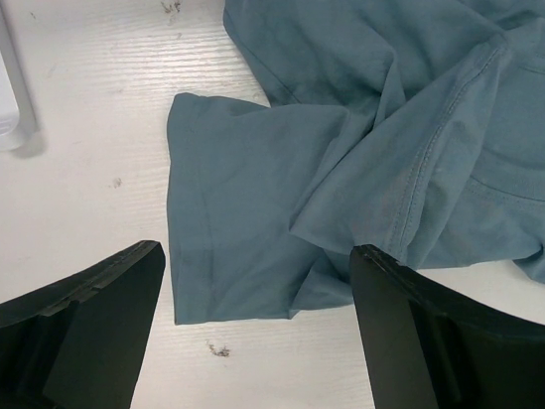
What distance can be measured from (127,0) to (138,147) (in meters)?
0.106

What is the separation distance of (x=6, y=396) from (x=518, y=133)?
0.990 feet

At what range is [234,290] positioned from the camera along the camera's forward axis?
12.11 inches

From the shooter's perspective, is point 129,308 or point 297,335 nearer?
point 129,308

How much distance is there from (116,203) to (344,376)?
0.774 ft

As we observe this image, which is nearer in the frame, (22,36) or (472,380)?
(472,380)

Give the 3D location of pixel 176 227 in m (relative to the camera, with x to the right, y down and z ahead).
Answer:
(-0.075, 0.018, 0.304)

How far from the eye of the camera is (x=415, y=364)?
0.278ft

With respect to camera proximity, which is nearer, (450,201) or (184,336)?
(450,201)

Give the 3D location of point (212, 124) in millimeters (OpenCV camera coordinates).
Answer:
(-41, -56, 270)

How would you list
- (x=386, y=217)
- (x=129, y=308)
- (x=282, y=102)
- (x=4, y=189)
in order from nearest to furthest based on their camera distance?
(x=129, y=308)
(x=386, y=217)
(x=282, y=102)
(x=4, y=189)

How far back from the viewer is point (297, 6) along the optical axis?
0.779ft

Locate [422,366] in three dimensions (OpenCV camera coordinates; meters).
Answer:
(0.031, 0.034, 0.081)

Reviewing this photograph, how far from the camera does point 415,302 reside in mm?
87

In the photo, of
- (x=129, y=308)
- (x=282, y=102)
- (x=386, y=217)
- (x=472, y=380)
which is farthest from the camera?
(x=282, y=102)

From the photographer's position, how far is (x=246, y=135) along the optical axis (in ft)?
0.879

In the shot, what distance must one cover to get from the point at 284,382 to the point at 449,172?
21.9 cm

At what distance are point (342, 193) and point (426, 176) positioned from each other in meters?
0.057

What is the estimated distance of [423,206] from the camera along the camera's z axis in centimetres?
21.9

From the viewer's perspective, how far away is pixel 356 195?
0.810ft

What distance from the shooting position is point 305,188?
28.2 cm

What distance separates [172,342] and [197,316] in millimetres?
35

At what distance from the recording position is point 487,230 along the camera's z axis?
0.866 ft
